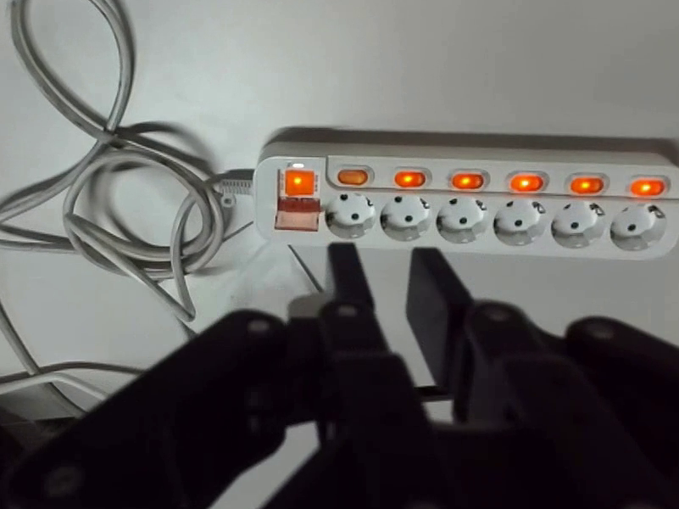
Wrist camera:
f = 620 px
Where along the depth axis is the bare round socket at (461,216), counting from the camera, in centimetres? 48.1 centimetres
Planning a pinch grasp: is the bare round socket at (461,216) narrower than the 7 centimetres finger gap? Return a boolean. true
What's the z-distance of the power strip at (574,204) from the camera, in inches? 18.3 inches
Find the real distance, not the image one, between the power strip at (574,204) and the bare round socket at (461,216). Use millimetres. 81 millimetres
